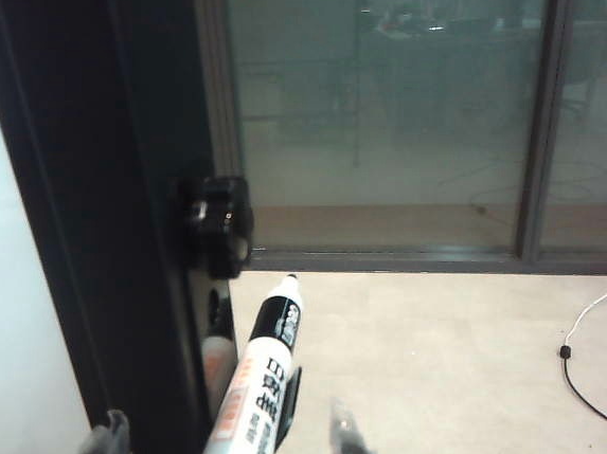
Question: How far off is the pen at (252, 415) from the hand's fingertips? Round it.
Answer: About 2 centimetres.

